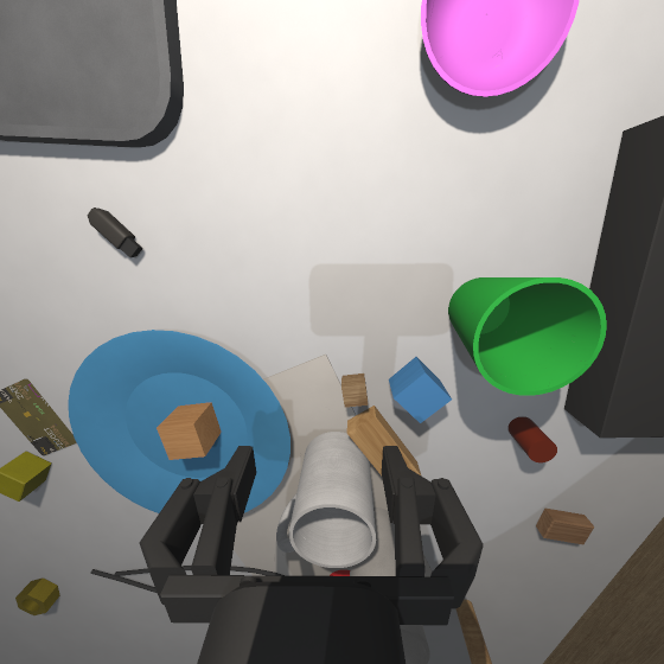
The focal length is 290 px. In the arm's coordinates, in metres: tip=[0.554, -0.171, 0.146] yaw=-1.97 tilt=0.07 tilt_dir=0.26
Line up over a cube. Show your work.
Cube: at (353, 390)
Going straight down, the gripper lands at: (332, 356)
Offset right in the picture ≈ 0.020 m
Offset up in the picture ≈ -0.023 m
Picture right, in the arm's axes = (cos(yaw), sin(yaw)) = (cos(-1.97), sin(-1.97)) = (-0.389, -0.921)
Picture up, in the arm's axes = (-sin(yaw), cos(yaw)) = (0.921, -0.389)
Move = offset right × picture right + offset up × picture up = 0.020 × (-0.389, -0.921) + (-0.023) × (0.921, -0.389) = (-0.029, -0.009) m
New position = tip + move = (0.554, -0.171) + (-0.029, -0.009) = (0.525, -0.180) m
Length of the move = √((-0.029)² + (-0.009)²) = 0.030 m
Lined up before the move (within 0.02 m)? 0.030 ≥ 0.02, so no
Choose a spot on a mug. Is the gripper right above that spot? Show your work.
Mug: at (331, 486)
Going straight down, the gripper lands at: (332, 356)
Offset right in the picture ≈ 0.002 m
Offset up in the picture ≈ -0.083 m
Picture right, in the arm's axes = (cos(yaw), sin(yaw)) = (cos(-1.97), sin(-1.97)) = (-0.389, -0.921)
Picture up, in the arm's axes = (-sin(yaw), cos(yaw)) = (0.921, -0.389)
Move = offset right × picture right + offset up × picture up = 0.002 × (-0.389, -0.921) + (-0.083) × (0.921, -0.389) = (-0.077, 0.030) m
New position = tip + move = (0.554, -0.171) + (-0.077, 0.030) = (0.477, -0.141) m
Length of the move = √((-0.077)² + 0.030²) = 0.083 m
Lined up (within 0.02 m)? 0.083 ≥ 0.02, so no
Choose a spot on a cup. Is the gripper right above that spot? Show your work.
Cup: at (529, 331)
Going straight down, the gripper lands at: (332, 356)
Offset right in the picture ≈ 0.153 m
Offset up in the picture ≈ 0.036 m
Picture right, in the arm's axes = (cos(yaw), sin(yaw)) = (cos(-1.97), sin(-1.97)) = (-0.389, -0.921)
Picture up, in the arm's axes = (-sin(yaw), cos(yaw)) = (0.921, -0.389)
Move = offset right × picture right + offset up × picture up = 0.153 × (-0.389, -0.921) + 0.036 × (0.921, -0.389) = (-0.026, -0.155) m
New position = tip + move = (0.554, -0.171) + (-0.026, -0.155) = (0.528, -0.326) m
Length of the move = √((-0.026)² + (-0.155)²) = 0.157 m
Lined up (within 0.02 m)? 0.157 ≥ 0.02, so no
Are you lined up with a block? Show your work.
Block: at (419, 390)
Going straight down, the gripper lands at: (332, 356)
Offset right in the picture ≈ 0.074 m
Offset up in the picture ≈ -0.016 m
Picture right, in the arm's axes = (cos(yaw), sin(yaw)) = (cos(-1.97), sin(-1.97)) = (-0.389, -0.921)
Picture up, in the arm's axes = (-sin(yaw), cos(yaw)) = (0.921, -0.389)
Move = offset right × picture right + offset up × picture up = 0.074 × (-0.389, -0.921) + (-0.016) × (0.921, -0.389) = (-0.044, -0.062) m
New position = tip + move = (0.554, -0.171) + (-0.044, -0.062) = (0.510, -0.233) m
Length of the move = √((-0.044)² + (-0.062)²) = 0.076 m
Lined up (within 0.02 m)? 0.076 ≥ 0.02, so no
